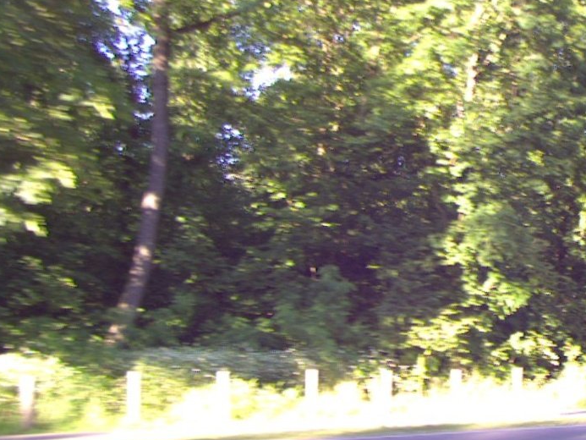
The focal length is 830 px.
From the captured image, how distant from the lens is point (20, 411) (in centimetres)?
1366

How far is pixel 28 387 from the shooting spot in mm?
13738

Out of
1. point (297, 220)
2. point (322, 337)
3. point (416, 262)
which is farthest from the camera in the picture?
point (297, 220)

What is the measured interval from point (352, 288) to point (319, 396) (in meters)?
6.51

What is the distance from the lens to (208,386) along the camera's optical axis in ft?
54.2

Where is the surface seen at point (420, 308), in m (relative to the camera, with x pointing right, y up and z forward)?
(2.82, -1.85, 18.15)

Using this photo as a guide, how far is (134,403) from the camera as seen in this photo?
1435 cm

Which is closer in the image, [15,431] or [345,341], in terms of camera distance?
[15,431]

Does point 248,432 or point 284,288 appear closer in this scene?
point 248,432

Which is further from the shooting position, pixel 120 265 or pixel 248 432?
pixel 120 265

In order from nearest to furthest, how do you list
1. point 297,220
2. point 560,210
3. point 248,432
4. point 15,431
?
point 248,432
point 15,431
point 297,220
point 560,210

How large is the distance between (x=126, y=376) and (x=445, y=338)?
22.2 ft

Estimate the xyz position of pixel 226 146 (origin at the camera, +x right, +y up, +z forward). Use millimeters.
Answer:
(-1762, 1900, 24154)

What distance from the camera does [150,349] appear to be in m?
17.7

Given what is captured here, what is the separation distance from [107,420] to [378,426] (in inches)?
183

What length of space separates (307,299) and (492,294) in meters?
4.62

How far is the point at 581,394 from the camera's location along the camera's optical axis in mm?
18658

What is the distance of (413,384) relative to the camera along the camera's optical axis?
1894 centimetres

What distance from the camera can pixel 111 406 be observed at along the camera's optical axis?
1498 cm

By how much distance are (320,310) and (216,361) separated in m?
2.82

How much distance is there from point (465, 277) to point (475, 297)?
0.58 m

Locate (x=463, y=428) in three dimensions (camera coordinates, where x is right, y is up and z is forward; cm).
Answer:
(245, -286, 1153)

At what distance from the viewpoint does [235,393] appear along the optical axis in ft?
51.7
